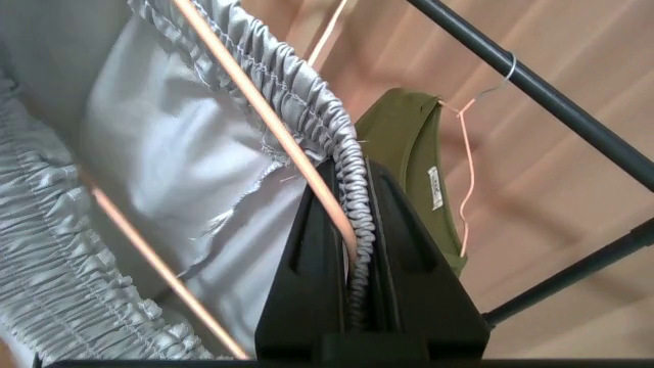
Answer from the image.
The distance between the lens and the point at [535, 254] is six hundred fifty-two millimetres.
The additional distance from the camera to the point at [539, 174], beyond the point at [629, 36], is one hundred sixteen millimetres.
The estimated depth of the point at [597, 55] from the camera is four hundred eighty-six millimetres.
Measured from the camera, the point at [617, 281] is six hundred five millimetres away.
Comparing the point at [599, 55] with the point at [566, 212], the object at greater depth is the point at [566, 212].
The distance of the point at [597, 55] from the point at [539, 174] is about one hundred ninety-eight millimetres.
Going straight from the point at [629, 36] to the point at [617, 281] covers four hundred twenty-seven millimetres.
